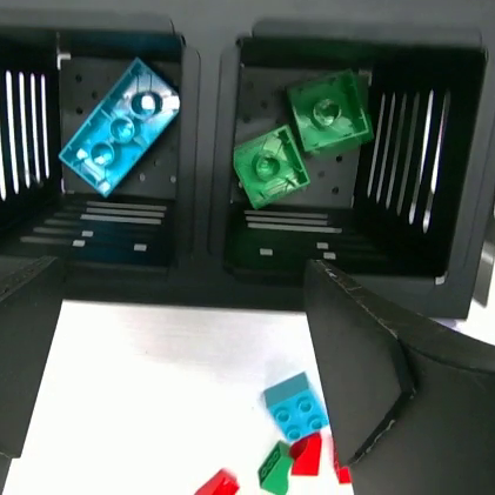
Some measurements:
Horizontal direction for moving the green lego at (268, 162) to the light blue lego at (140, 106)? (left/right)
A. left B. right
A
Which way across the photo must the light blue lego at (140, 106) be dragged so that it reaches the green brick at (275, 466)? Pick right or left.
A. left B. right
B
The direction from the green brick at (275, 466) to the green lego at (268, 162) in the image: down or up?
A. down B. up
B
